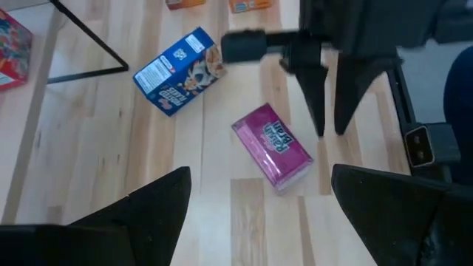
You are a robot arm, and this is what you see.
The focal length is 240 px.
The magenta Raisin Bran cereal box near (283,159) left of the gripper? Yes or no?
no
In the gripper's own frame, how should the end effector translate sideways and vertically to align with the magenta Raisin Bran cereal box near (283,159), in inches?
Move 1.1 inches right and 1.4 inches down.
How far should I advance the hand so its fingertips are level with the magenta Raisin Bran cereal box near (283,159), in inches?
About 3.7 inches along the axis.
